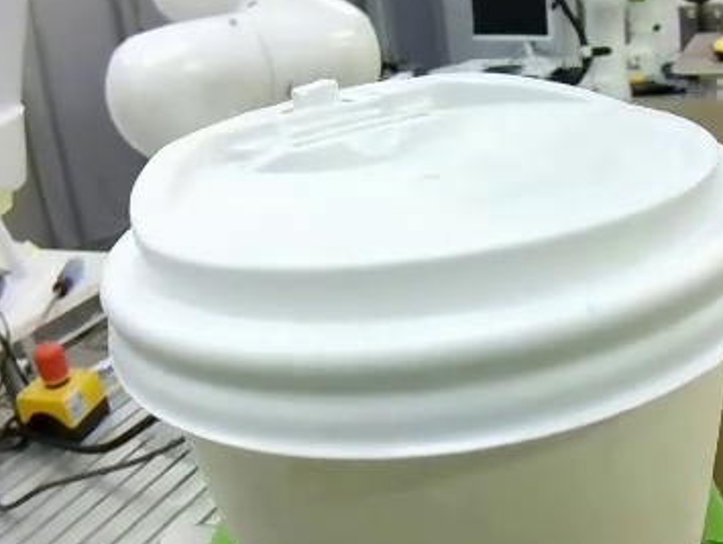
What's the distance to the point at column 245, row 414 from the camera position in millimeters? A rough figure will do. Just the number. 75
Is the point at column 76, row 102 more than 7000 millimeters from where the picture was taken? No
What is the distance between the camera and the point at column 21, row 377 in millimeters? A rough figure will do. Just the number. 812
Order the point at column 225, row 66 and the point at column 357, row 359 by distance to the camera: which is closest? point at column 357, row 359
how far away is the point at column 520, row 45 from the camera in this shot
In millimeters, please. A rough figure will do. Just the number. 2962
